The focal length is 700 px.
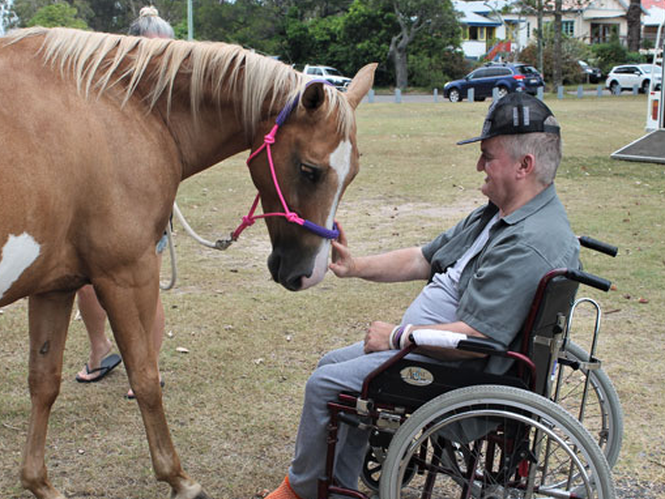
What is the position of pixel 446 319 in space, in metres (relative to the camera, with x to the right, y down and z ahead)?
(0.41, 0.25, 2.51)

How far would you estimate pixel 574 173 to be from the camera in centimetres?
1066

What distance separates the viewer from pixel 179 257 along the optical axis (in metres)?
6.43

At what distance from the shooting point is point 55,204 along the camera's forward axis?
2.34m

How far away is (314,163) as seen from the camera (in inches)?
97.8

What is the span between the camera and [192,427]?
347 centimetres

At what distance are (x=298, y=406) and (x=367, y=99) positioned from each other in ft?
84.2

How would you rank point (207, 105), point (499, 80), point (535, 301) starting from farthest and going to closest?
point (499, 80) > point (207, 105) > point (535, 301)

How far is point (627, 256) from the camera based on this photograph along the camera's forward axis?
20.6ft

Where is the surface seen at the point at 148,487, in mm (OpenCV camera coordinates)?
(-785, 1017, 3002)

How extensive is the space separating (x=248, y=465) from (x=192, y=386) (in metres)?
0.89

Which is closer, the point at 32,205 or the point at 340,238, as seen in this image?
the point at 32,205

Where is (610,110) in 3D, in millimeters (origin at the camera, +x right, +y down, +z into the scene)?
(8585, -4291, 21459)

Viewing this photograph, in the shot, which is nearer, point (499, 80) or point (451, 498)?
point (451, 498)

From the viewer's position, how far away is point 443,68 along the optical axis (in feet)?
140

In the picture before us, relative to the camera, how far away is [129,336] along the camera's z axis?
266cm

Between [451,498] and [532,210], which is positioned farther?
[451,498]

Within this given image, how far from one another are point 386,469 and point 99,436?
1.71 meters

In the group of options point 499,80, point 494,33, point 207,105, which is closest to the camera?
point 207,105

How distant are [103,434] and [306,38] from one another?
4411 centimetres

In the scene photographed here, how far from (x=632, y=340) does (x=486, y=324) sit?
8.72ft

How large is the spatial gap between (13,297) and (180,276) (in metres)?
3.40

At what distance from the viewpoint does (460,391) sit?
2.22 m
